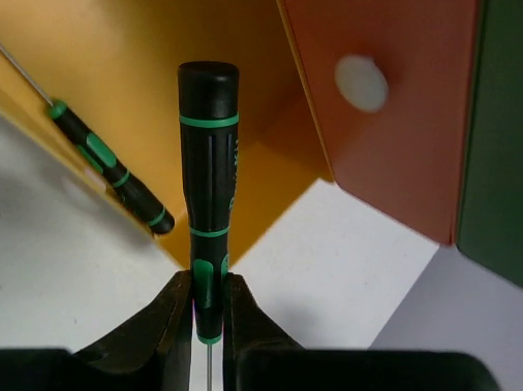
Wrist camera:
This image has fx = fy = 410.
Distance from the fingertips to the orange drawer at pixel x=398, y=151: 3.7 inches.
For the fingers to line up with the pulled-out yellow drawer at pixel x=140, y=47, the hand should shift 1.5 inches left.
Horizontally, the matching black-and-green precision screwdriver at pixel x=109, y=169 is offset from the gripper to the left.
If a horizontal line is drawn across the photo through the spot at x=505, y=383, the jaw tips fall above it.
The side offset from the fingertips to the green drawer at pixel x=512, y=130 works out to 3.5 inches right.
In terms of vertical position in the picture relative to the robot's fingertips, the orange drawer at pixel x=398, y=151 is further up.
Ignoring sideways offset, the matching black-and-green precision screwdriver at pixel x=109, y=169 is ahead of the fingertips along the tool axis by 3.0 inches.
